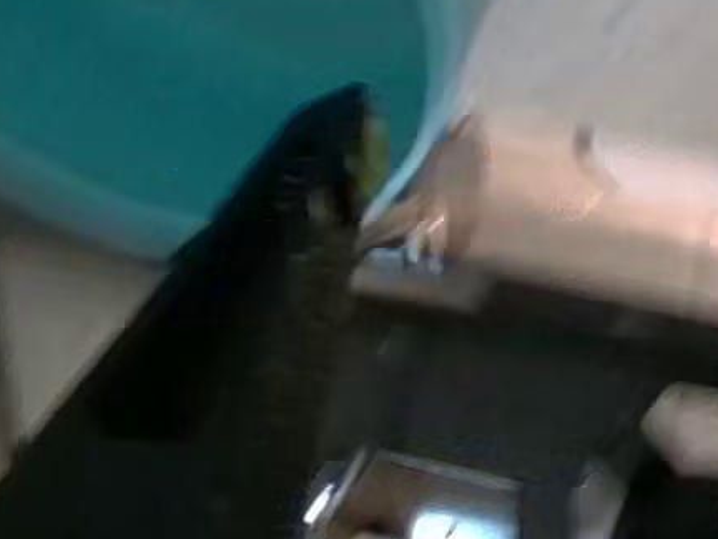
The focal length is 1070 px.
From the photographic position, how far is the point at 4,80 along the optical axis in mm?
217

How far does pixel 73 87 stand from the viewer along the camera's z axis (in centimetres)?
22.2

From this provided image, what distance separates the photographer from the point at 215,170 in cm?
21.3

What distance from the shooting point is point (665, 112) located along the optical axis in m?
0.212

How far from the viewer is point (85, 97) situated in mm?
222

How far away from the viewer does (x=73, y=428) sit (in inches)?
3.25

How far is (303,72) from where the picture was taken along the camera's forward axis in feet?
0.733
